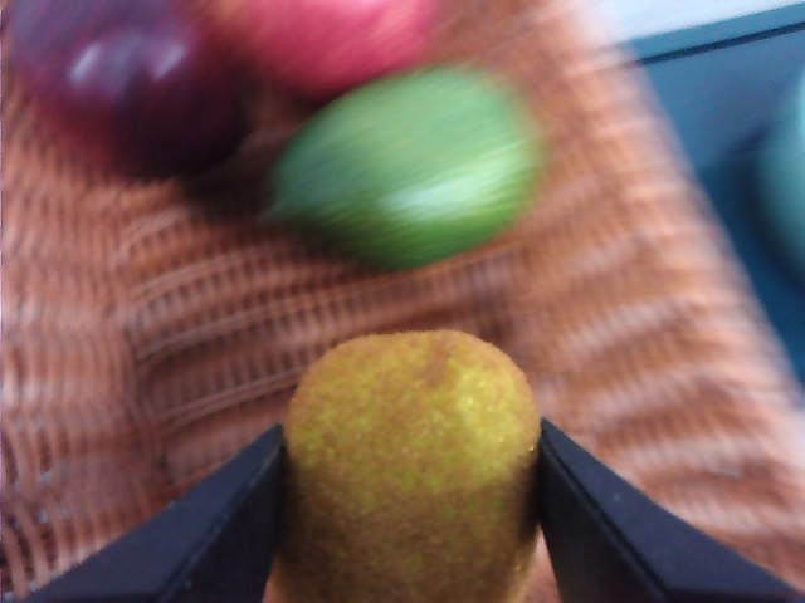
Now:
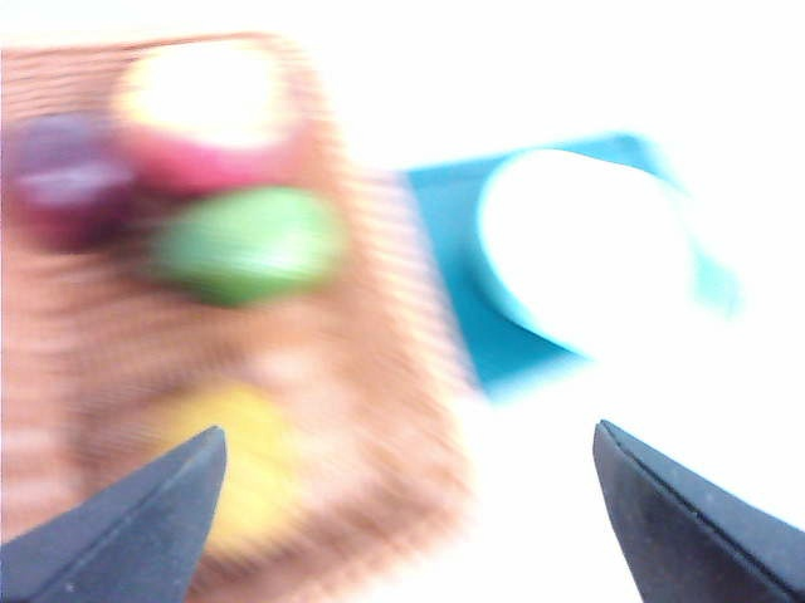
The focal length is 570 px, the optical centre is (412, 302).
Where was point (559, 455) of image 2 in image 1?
out of view
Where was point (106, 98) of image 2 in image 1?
out of view
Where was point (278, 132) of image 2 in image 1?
out of view
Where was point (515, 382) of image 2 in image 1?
out of view
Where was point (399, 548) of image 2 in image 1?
out of view
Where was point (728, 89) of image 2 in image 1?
out of view
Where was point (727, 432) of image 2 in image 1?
out of view
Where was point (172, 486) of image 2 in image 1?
on the gripper
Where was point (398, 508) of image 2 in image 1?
out of view
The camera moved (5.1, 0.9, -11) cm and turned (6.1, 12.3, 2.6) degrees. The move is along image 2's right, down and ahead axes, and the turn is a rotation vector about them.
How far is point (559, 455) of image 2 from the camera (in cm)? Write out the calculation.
In image 1: out of view, so can't triangulate
Estimated depth ~ 34.3 cm
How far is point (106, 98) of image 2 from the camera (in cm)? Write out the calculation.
In image 1: out of view, so can't triangulate
Estimated depth ~ 28.7 cm
